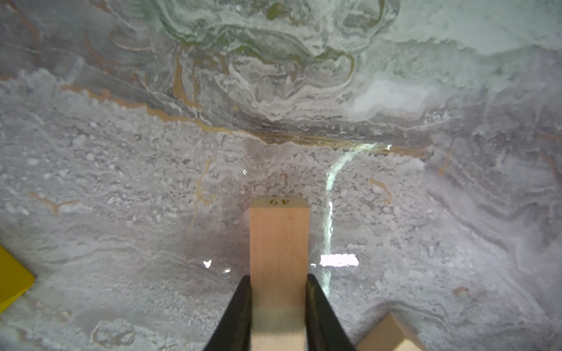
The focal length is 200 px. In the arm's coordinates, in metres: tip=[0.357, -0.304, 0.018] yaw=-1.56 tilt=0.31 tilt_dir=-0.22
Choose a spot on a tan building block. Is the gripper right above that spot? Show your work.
Tan building block: pixel (278, 240)
Where the gripper would land: (278, 283)
Error right in the picture ≈ -0.002 m
Error up in the picture ≈ 0.026 m
Picture right, in the arm's axes = (cos(yaw), sin(yaw)) = (cos(-1.56), sin(-1.56)) = (0.011, -1.000)
Picture up, in the arm's axes = (-sin(yaw), cos(yaw)) = (1.000, 0.011)
Move = error right × picture right + error up × picture up = -0.002 × (0.011, -1.000) + 0.026 × (1.000, 0.011) = (0.026, 0.002) m
Goal = tip + move = (0.357, -0.304) + (0.026, 0.002) = (0.383, -0.302) m
Distance to move = √(0.026² + 0.002²) = 0.026 m
Lined up (within 0.02 m)? 0.026 ≥ 0.02, so no
